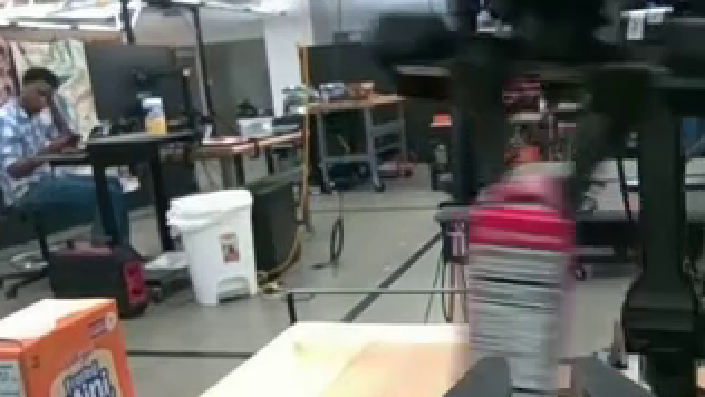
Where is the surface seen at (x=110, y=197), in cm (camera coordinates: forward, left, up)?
(425.9, 130.3, -0.6)

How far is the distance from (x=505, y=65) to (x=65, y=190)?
174.42 inches

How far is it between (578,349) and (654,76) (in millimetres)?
2875

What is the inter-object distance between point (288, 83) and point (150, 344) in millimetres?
2691

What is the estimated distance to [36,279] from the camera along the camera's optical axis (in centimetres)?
496.9

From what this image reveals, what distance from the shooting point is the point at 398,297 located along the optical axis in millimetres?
3834

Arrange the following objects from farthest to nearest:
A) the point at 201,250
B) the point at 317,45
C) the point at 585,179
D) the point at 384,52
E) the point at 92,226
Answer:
the point at 317,45, the point at 92,226, the point at 201,250, the point at 384,52, the point at 585,179

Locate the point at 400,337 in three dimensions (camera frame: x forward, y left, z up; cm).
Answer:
(63.6, -4.3, -12.4)

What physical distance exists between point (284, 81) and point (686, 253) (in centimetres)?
524.2

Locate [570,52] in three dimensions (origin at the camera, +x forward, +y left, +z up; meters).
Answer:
(0.348, -0.107, 0.072)

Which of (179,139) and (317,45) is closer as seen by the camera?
(179,139)

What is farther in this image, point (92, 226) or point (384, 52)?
point (92, 226)

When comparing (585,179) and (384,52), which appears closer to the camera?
(585,179)

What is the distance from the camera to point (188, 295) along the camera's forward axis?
14.299 feet

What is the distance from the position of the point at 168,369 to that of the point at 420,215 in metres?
2.586

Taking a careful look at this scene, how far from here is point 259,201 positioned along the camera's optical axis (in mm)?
4394

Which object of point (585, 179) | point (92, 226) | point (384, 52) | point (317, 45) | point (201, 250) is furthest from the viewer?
point (317, 45)

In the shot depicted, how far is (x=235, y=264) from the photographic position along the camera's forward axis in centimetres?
414.8

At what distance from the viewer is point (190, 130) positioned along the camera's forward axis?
4378 millimetres

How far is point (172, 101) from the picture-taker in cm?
473.0

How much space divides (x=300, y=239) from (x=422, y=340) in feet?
13.955

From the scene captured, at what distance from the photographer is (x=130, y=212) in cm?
487.3

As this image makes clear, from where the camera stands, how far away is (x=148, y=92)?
4.423 meters
